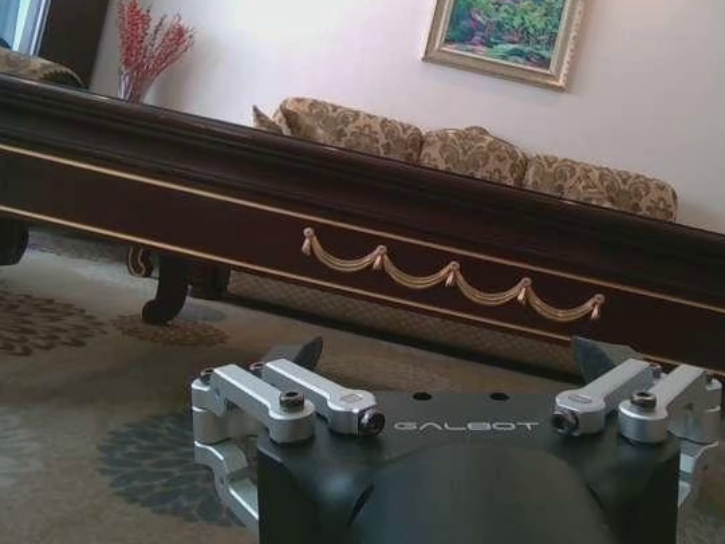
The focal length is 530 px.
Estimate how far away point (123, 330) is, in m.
1.354
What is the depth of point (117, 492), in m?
0.680
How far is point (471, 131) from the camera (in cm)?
268.2
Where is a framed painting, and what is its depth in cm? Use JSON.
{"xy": [507, 18], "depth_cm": 288.8}
